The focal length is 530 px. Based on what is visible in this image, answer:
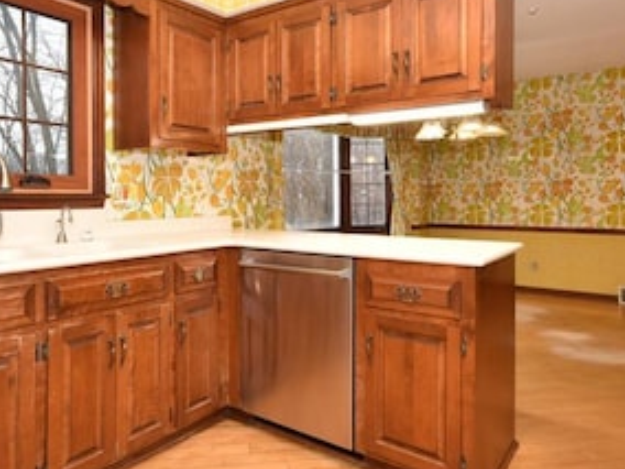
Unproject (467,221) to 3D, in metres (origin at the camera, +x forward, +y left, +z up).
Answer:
(6.55, -1.84, 0.20)

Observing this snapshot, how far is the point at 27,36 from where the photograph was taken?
2196 mm

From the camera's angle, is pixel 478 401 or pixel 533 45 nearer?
pixel 478 401

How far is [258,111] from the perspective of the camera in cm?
280

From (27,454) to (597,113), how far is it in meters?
5.93

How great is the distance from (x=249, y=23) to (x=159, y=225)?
1209 millimetres

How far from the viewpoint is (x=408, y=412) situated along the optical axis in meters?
2.15

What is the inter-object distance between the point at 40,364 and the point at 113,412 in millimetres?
409

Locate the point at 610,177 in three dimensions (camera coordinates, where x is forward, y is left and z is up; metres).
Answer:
(5.70, -3.08, 0.63)

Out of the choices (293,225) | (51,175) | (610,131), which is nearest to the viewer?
(51,175)

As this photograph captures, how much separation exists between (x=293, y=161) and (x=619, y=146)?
3679 mm

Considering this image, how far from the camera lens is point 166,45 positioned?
2560 millimetres

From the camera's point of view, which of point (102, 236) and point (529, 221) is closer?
point (102, 236)

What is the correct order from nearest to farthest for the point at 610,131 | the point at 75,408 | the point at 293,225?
the point at 75,408
the point at 293,225
the point at 610,131

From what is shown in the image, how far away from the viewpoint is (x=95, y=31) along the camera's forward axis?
2428 mm

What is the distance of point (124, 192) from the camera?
8.66 ft

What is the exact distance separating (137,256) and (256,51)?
1.34m

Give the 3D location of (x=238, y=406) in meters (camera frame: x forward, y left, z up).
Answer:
(2.65, 0.38, -0.82)

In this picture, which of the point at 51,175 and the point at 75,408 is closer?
the point at 75,408

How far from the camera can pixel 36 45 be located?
2.23 meters

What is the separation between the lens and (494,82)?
211 centimetres

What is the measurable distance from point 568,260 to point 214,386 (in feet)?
15.4

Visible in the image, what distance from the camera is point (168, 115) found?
2571 mm
